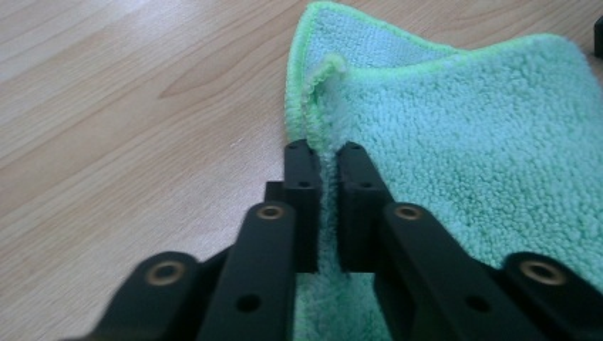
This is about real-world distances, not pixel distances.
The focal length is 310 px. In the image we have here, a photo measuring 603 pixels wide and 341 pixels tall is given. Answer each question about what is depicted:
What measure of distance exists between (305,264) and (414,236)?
0.03 metres

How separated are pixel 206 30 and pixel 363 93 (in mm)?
78

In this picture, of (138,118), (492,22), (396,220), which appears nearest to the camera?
(396,220)

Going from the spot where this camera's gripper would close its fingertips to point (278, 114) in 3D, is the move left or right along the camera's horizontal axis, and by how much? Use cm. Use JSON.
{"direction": "left", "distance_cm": 1.9}

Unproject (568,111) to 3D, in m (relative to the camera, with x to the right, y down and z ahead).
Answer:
(0.093, -0.021, 0.107)

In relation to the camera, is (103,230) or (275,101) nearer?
(103,230)

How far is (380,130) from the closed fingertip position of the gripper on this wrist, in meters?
0.03

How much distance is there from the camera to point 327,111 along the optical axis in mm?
114

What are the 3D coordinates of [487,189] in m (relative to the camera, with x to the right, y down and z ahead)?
(0.062, 0.006, 0.103)

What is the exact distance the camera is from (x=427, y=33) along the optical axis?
14.5 centimetres

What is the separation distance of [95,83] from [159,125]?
0.04 meters

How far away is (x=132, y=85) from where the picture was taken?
0.13 m

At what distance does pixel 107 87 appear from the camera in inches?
5.02

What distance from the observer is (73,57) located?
0.431ft

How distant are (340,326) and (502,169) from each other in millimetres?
75

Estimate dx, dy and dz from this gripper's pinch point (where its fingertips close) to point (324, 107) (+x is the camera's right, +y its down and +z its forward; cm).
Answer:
(-0.1, -2.6, 0.3)

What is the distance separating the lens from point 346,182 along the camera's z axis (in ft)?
0.27

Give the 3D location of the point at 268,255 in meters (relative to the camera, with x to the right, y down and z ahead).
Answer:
(-0.007, 0.017, 0.061)

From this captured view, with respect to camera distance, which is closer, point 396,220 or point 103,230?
point 396,220

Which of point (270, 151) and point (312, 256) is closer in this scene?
point (312, 256)

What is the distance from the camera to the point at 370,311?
0.09 metres

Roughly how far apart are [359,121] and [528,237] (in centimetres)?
6.7

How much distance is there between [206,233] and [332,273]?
0.05 m

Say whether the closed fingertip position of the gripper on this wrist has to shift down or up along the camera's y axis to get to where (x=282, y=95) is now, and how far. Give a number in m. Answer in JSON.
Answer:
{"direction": "up", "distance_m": 0.033}

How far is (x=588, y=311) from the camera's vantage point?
0.162 ft

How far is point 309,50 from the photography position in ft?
0.41

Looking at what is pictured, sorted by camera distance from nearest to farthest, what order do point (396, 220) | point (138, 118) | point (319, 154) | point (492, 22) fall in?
point (396, 220) < point (319, 154) < point (138, 118) < point (492, 22)
